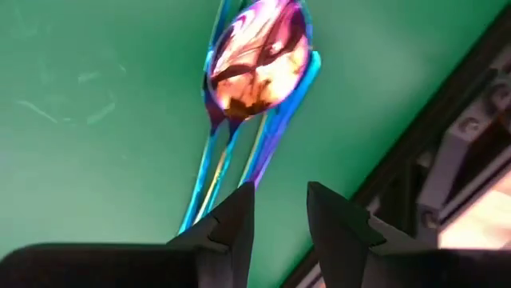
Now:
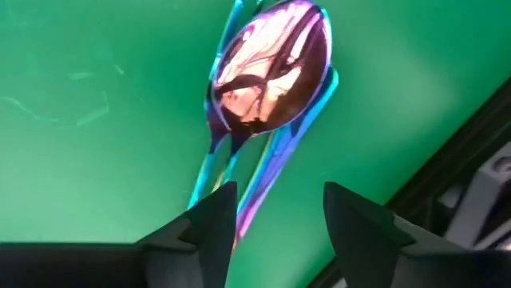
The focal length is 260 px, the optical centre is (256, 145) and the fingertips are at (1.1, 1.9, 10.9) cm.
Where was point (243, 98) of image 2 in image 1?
[237, 85]
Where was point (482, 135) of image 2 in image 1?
[451, 100]
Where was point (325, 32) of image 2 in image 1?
[305, 22]
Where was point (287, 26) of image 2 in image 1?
[270, 19]
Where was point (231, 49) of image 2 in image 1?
[222, 43]
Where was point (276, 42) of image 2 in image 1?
[262, 34]
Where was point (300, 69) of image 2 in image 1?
[285, 55]
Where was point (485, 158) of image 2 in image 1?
[452, 120]
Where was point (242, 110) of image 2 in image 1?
[236, 95]
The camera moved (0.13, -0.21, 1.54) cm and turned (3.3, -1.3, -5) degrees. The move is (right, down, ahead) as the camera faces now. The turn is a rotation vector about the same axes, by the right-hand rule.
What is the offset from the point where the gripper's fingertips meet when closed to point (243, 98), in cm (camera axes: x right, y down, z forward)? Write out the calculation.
Same point in image 1: (237, 85)
Lens distortion: small
Without the rotation = (237, 85) rotated by (-3.3, 1.3, 5) degrees = (248, 99)
Shift in x = 248 - 243 = 5 px, too small to triangulate
Depth by eye ≈ 10.5 cm
Right of the camera = (x - centre x) * depth / focal length = (243 - 256) * 10.5 / 260 = -0.5 cm
Down from the camera = (y - centre y) * depth / focal length = (98 - 145) * 10.5 / 260 = -1.9 cm
From the fingertips = (right, down, depth) - fingertips = (-0.5, -1.9, 10.5) - (1.1, 1.9, 10.9) = (-1.6, -3.8, -0.4) cm
If I closed now, would that point be between the fingertips? no
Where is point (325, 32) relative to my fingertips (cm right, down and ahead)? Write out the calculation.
Same point in image 1: (305, 22)
Lens distortion: small, but there's too little parallax to triangulate reliably
Depth by eye ≈ 9.5 cm
Right of the camera = (x - centre x) * depth / focal length = (325 - 256) * 9.5 / 260 = 2.5 cm
Down from the camera = (y - centre y) * depth / focal length = (32 - 145) * 9.5 / 260 = -4.1 cm
From the fingertips = (right, down, depth) - fingertips = (2.5, -4.1, 9.5) - (1.1, 1.9, 10.9) = (1.4, -6.0, -1.4) cm
If I closed now, would that point be between the fingertips? no
